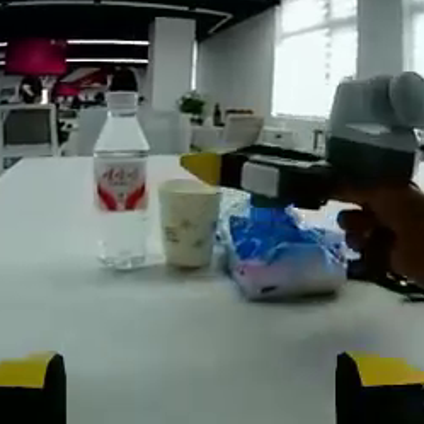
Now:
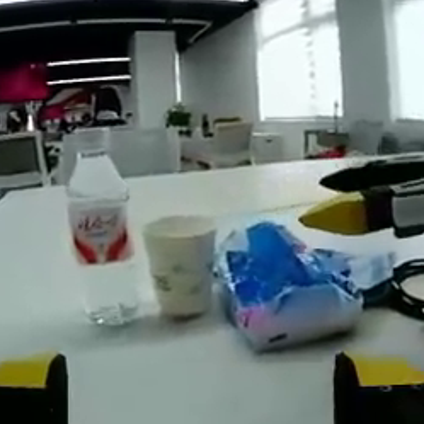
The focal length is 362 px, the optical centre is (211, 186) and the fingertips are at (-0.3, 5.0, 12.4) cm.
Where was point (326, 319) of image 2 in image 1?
[312, 276]
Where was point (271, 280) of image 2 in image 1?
[268, 239]
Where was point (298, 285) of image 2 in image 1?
[290, 242]
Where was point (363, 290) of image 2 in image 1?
[350, 260]
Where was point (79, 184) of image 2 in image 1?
[107, 139]
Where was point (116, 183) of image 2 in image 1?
[140, 142]
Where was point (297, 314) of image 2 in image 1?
[287, 267]
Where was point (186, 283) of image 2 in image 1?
[192, 237]
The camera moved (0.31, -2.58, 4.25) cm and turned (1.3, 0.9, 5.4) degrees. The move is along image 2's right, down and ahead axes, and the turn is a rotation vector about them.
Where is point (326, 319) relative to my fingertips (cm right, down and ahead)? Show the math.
Same point in image 1: (312, 276)
Lens distortion: too large to triangulate
Estimated depth ≈ 26.6 cm
Right of the camera ≈ 9.2 cm
Down from the camera ≈ 10.6 cm
From the fingertips = (right, down, depth) − fingertips = (9.2, 10.6, 26.6) − (-0.3, 5.0, 12.4) = (9.5, 5.6, 14.2) cm
Between the fingers? no
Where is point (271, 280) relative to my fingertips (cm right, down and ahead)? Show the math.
Same point in image 1: (268, 239)
Lens distortion: small
With the camera's turn undone = (268, 239) rotated by (-1.3, -0.9, -5.4) degrees = (267, 242)
Shift in y = 242 − 280 = -38 px
Pixels from centre = 242 − 186 = 56 px
Depth = (focal length × move down − pixels from centre × move ahead) / shift = (362 × (-2.58) − 56 × 4.25) / (-38) = (-933.96 − 238) / (-38) = -1171.96 / (-38) = 30.8 cm
Right of the camera ≈ 5.3 cm
Down from the camera ≈ 8.2 cm
From the fingertips = (right, down, depth) − fingertips = (5.3, 8.2, 30.8) − (-0.3, 5.0, 12.4) = (5.6, 3.2, 18.4) cm
Between the fingers? no
